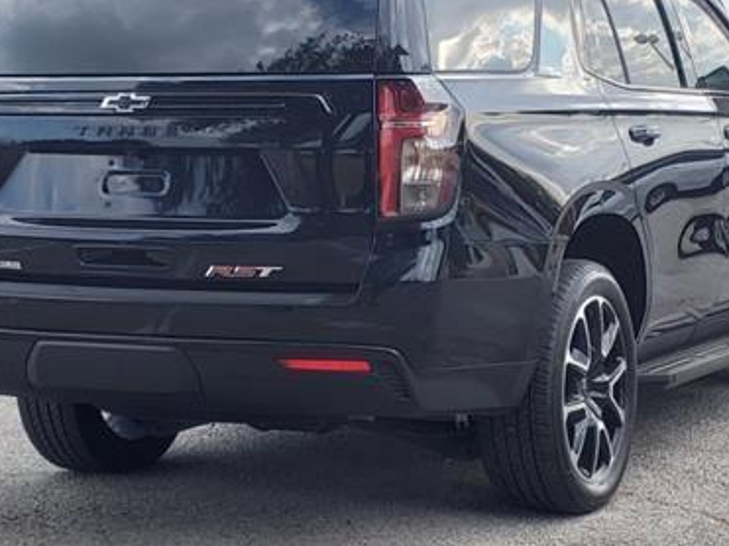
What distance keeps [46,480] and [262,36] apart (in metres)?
2.04

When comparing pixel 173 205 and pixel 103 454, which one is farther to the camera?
pixel 103 454

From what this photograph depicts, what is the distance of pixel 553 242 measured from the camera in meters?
4.88

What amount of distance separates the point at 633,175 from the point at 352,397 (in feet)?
4.94

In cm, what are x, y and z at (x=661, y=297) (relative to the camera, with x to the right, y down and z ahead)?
(108, 9, 578)

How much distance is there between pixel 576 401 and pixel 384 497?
0.78m

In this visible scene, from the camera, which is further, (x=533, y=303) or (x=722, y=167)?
(x=722, y=167)

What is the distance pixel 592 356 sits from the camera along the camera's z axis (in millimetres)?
5239

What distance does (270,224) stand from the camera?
14.9ft

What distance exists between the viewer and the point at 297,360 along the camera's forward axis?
177 inches

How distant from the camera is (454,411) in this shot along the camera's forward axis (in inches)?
182

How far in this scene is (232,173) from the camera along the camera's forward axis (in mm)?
4584

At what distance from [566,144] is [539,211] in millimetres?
355

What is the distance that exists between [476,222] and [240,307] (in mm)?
724

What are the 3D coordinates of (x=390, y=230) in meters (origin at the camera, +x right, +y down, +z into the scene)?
(0.07, -0.12, 4.45)

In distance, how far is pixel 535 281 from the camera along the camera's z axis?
480 centimetres

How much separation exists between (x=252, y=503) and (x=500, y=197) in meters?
1.49

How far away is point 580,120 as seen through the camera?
5.22 metres

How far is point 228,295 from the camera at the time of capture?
14.9ft

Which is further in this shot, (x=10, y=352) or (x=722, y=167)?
(x=722, y=167)

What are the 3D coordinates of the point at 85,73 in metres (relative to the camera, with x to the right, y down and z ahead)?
(-0.85, -0.61, 4.83)
